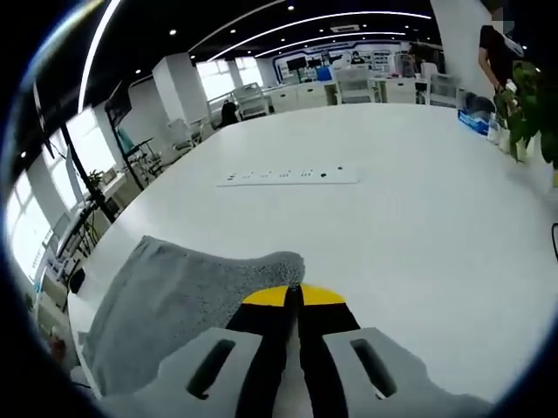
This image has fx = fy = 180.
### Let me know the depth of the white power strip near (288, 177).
Looks like 33.1 cm.

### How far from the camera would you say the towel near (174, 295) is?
The towel near (174, 295) sits about 16.8 cm away.

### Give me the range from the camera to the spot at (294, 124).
I'd say 60.4 cm.

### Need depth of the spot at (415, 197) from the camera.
21.1 cm.

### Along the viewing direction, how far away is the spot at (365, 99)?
Around 194.0 cm.

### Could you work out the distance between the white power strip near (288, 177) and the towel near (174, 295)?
About 26.3 cm, straight-line.

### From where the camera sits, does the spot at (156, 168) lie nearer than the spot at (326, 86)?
No.

